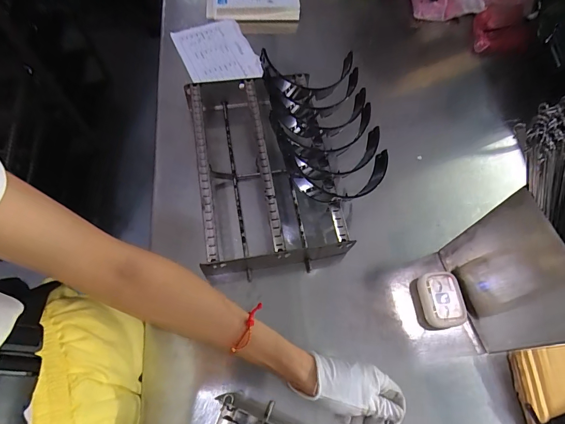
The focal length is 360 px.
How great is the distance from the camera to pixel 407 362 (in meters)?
0.484

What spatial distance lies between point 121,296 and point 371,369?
27.7cm

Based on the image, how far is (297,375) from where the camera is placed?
370 millimetres

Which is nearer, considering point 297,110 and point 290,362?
point 290,362

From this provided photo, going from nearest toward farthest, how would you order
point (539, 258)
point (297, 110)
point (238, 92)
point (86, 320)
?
point (86, 320) < point (539, 258) < point (297, 110) < point (238, 92)

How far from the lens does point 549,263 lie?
0.452m

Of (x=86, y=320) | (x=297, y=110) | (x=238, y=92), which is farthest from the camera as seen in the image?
(x=238, y=92)

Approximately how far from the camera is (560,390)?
44.7 cm

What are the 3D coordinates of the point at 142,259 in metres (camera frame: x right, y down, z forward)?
(-0.138, 0.046, 0.354)

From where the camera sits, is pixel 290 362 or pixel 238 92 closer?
pixel 290 362

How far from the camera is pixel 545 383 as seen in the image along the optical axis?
45.1 cm

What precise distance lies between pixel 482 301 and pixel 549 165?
0.816 feet

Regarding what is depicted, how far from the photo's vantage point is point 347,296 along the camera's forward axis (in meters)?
0.516

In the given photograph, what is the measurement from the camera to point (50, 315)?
341 millimetres

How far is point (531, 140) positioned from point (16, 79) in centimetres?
141.3

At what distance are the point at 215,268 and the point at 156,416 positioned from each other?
19.7cm

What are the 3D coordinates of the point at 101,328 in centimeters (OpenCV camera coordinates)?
(-18.8, 12.1, 37.5)

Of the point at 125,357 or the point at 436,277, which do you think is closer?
the point at 125,357

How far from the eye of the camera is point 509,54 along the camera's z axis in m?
0.769

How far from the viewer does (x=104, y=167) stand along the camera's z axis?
132.8 cm

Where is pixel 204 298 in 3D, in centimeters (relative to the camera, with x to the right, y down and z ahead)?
(-8.0, 8.8, 37.1)

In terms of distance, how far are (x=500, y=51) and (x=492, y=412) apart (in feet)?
2.304

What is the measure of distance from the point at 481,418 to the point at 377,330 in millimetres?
168
